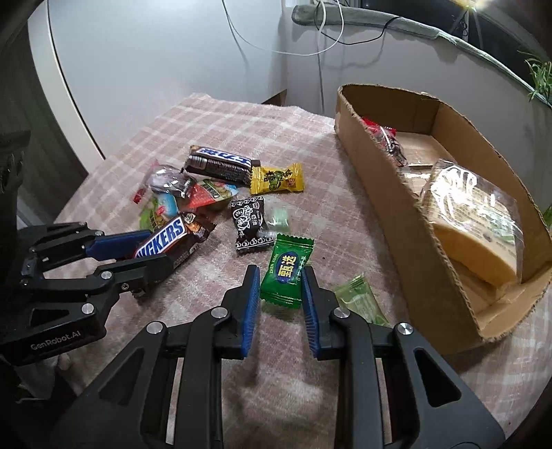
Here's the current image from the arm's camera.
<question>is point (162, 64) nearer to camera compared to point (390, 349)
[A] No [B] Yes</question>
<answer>A</answer>
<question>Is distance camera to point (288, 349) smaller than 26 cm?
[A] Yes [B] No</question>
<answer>A</answer>
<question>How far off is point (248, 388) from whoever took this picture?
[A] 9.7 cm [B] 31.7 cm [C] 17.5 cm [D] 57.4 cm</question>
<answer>A</answer>
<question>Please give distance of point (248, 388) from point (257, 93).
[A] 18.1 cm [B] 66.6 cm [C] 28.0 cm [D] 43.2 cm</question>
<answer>B</answer>
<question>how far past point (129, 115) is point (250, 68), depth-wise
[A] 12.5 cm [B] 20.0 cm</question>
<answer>B</answer>
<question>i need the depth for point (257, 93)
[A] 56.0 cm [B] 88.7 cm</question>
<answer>A</answer>
